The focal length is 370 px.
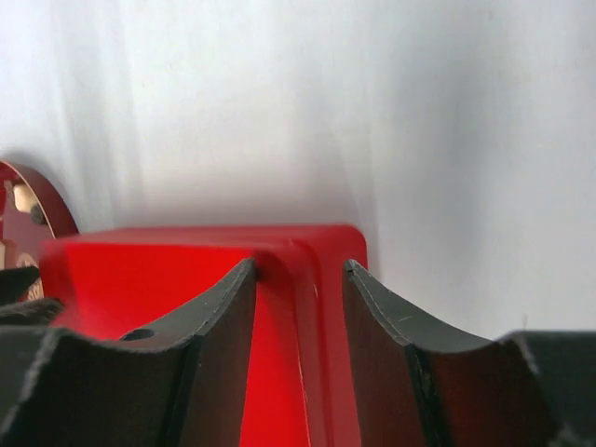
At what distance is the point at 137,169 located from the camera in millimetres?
303

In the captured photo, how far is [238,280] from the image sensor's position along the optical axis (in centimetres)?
11.6

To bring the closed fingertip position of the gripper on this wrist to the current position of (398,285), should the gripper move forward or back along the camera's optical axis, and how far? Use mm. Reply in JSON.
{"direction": "forward", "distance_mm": 47}

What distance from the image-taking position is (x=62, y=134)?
14.17 inches

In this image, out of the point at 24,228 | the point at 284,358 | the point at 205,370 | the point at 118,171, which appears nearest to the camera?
the point at 205,370

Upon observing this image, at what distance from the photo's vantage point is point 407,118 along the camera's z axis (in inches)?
7.21

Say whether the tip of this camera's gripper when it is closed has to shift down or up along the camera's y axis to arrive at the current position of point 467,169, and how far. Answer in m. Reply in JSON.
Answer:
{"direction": "up", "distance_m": 0.044}

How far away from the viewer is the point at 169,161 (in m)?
0.281

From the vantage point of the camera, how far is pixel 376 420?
0.082 metres

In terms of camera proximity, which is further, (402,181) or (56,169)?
(56,169)

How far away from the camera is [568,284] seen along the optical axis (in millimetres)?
156

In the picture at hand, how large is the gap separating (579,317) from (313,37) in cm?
19.1

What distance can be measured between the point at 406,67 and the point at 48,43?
0.360 m

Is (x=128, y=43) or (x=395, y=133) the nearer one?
(x=395, y=133)

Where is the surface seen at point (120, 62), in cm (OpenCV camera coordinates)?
(-15.0, -13.5, 29.8)

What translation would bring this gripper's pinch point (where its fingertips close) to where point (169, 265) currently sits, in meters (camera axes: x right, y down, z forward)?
(-0.065, 0.003, 0.033)

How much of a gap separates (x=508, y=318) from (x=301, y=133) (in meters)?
0.147

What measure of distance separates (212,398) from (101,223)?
0.318m

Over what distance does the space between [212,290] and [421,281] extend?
0.398 feet

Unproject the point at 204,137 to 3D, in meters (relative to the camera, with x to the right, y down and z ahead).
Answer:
(-0.069, -0.063, 0.258)

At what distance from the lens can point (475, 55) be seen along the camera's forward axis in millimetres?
164

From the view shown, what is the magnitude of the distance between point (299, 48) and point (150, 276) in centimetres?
15.3

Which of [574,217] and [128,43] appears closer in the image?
[574,217]

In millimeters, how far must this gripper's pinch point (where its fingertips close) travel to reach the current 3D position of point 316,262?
7

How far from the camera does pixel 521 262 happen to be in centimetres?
16.4

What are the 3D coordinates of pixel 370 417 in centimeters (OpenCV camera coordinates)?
(1.7, 4.8, 9.0)

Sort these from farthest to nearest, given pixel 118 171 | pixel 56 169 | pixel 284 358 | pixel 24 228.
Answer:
pixel 24 228
pixel 56 169
pixel 118 171
pixel 284 358
